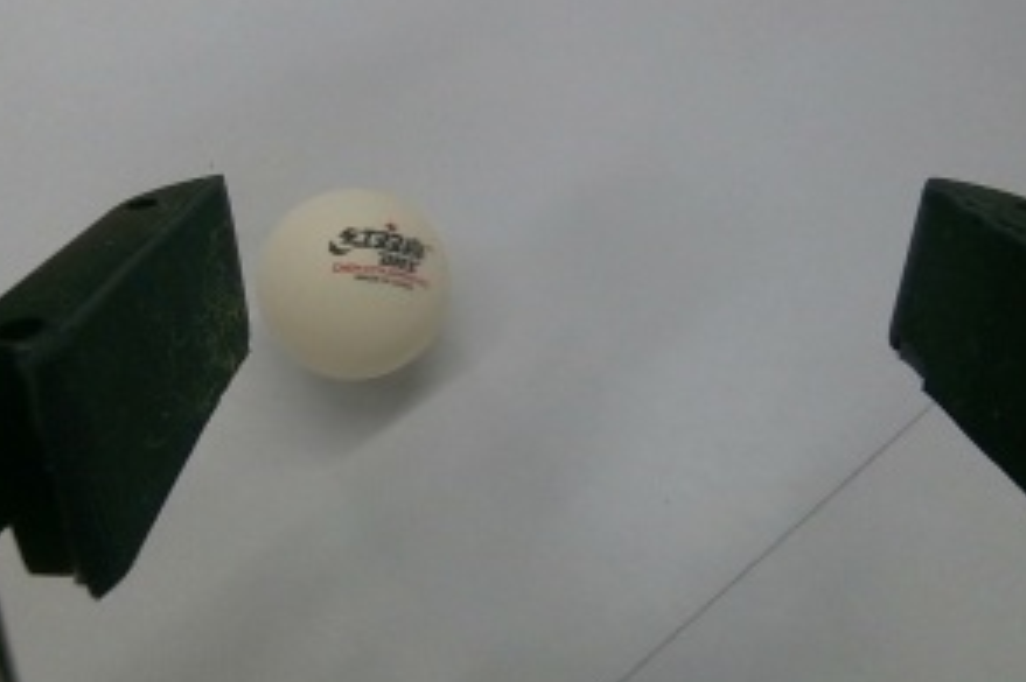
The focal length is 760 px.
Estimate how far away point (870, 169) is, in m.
0.211
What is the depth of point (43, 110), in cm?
19.4
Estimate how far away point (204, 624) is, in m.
0.148
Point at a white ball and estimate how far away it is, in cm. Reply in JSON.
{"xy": [355, 271], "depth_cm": 14.0}
